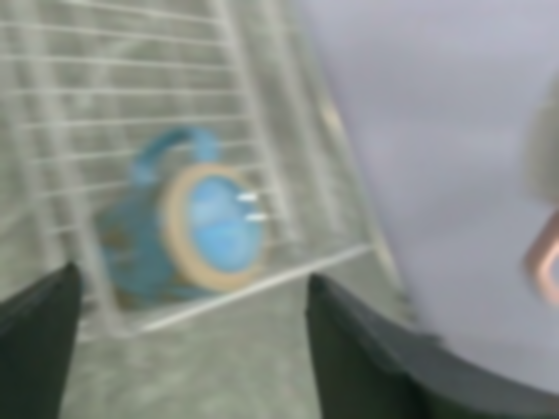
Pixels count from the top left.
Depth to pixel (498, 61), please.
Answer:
The camera is 680 mm from pixel (498, 61).
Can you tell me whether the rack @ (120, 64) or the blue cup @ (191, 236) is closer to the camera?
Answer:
The blue cup is nearer the lens.
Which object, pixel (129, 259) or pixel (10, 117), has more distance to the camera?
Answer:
Pixel (10, 117) lies farther out.
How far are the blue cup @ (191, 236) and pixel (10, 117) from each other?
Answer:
About 210 mm.
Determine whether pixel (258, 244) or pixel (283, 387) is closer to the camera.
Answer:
Pixel (258, 244) is closer to the camera.
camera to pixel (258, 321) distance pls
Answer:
I'd estimate 562 mm.
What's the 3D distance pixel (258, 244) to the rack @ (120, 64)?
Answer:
Straight line: 263 mm.
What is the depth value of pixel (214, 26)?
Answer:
Around 623 mm.
